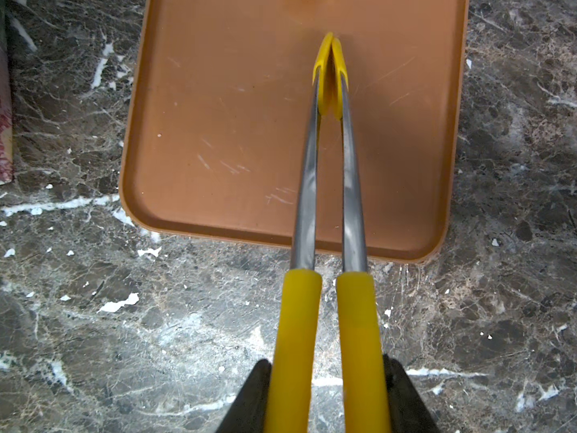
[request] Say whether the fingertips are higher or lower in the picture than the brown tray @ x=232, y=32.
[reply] lower
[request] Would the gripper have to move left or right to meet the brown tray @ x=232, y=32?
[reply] left
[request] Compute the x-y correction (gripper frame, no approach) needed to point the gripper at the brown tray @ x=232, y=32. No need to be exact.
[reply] left by 0.08 meters / up by 0.11 meters
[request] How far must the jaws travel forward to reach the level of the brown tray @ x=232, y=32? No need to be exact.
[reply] 0.21 meters
